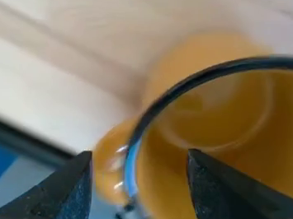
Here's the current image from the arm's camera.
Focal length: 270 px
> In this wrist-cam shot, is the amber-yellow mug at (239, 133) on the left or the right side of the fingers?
right
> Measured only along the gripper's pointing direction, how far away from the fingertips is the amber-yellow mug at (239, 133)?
~84 millimetres
